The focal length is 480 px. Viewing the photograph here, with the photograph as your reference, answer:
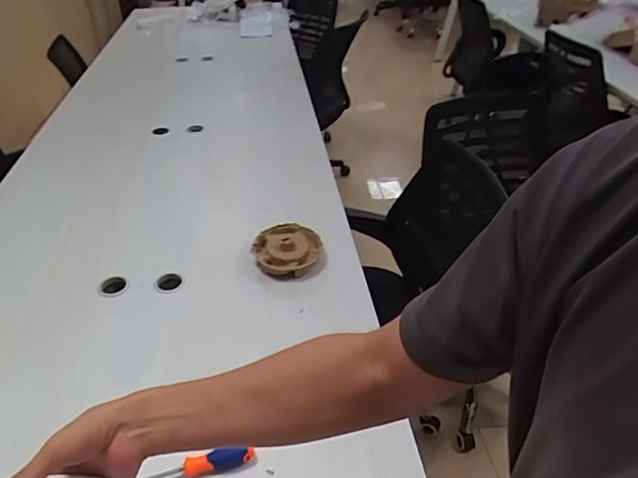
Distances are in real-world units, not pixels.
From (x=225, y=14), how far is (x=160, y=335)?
4.624ft

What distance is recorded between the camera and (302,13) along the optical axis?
199.9cm

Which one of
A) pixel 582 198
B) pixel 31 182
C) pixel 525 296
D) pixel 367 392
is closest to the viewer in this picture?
pixel 582 198

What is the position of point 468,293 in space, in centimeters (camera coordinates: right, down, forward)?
(10.9, 4.0, 36.3)

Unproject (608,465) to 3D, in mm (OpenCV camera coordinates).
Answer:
(151, 119, 264)

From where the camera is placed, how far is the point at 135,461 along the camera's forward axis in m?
0.435

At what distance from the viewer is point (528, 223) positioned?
31.5 centimetres

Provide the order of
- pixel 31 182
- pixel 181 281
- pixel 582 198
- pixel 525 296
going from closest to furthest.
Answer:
pixel 582 198 → pixel 525 296 → pixel 181 281 → pixel 31 182

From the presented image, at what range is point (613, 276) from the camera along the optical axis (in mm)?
269

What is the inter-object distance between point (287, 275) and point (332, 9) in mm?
1832

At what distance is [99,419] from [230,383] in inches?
4.86

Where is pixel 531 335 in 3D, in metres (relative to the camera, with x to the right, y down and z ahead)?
(0.139, 0.063, 0.328)

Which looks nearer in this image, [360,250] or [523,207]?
[523,207]

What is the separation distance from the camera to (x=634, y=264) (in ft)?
0.853

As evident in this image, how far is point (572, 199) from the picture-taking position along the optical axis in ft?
0.958

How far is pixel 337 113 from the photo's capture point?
2.240 metres

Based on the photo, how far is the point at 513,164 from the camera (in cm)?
149.7

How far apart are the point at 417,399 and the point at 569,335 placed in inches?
7.18

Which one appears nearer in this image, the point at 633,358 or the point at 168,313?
the point at 633,358

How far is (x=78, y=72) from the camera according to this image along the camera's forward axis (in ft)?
6.030

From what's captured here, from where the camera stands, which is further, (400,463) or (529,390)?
(400,463)

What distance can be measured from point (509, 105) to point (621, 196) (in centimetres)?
133.1

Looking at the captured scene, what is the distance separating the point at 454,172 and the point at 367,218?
274 millimetres
